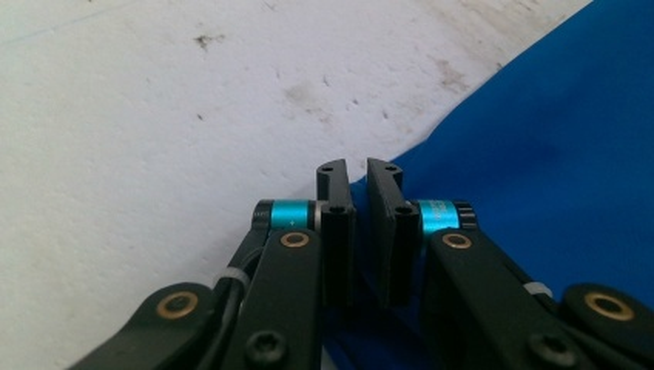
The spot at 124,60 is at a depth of 0.139 m.
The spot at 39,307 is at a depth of 0.092 m.
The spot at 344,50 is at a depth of 0.160 m.
